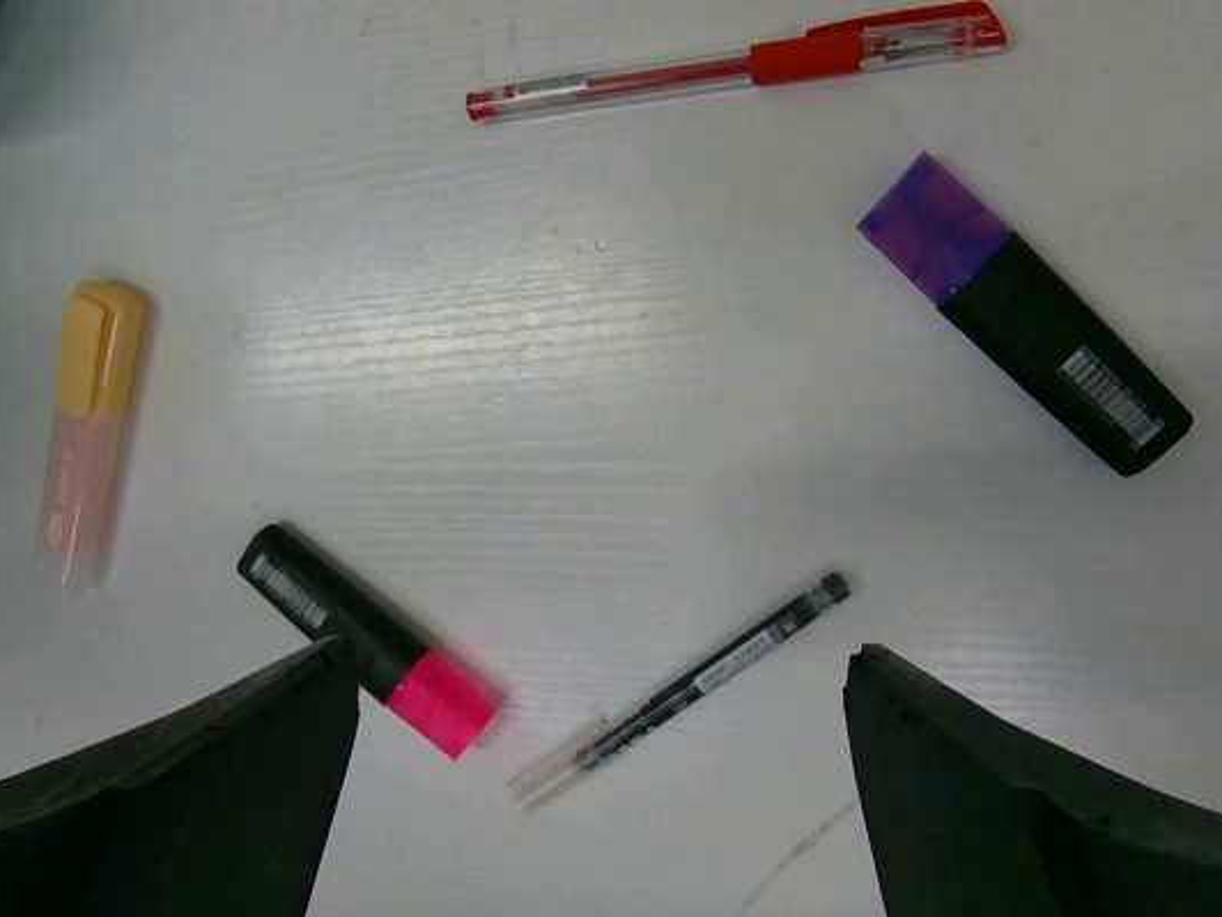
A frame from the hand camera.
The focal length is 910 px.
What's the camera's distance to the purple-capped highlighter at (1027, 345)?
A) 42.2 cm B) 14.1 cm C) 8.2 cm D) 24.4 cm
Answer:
D
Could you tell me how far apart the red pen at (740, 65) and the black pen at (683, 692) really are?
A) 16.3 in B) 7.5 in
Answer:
B
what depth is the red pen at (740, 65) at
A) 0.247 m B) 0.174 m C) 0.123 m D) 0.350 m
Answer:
A
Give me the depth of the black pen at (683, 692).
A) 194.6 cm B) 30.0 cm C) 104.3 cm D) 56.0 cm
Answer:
B
